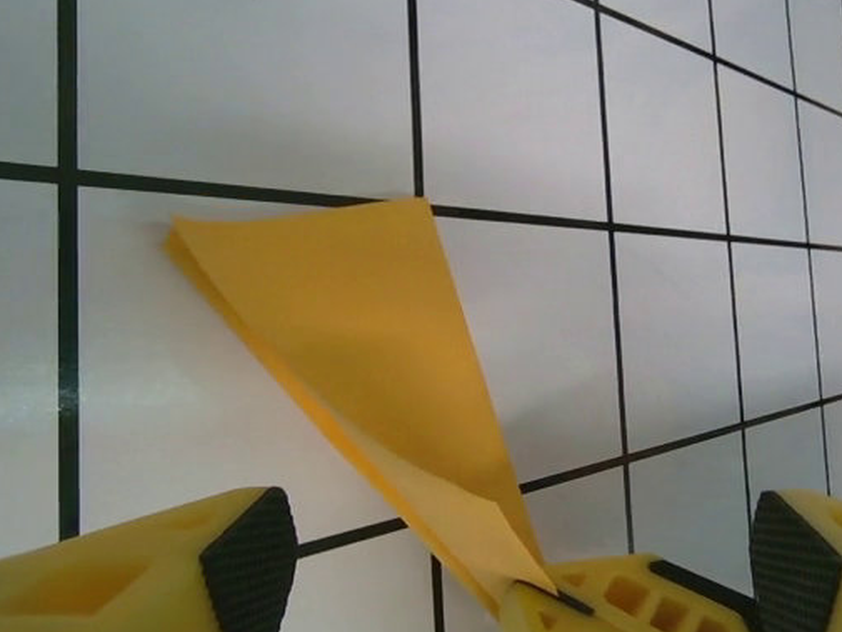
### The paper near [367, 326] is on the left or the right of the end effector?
Left

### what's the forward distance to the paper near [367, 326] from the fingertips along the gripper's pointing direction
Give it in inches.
4.1 inches

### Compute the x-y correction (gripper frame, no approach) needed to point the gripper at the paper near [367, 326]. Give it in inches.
Left: 1.8 inches and down: 1.2 inches

